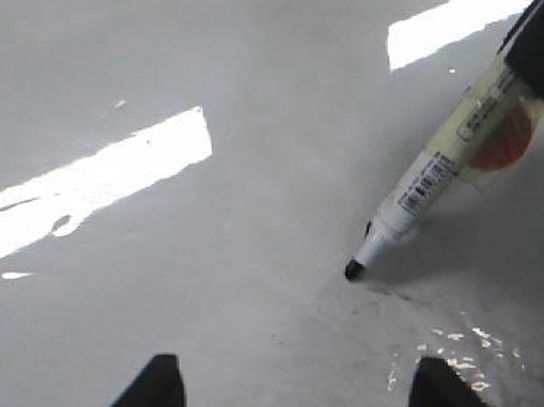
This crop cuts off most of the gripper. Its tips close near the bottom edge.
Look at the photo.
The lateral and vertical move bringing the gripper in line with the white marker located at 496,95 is 7.2 centimeters right and 1.9 centimeters up.
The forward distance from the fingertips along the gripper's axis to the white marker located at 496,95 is 14.8 centimeters.
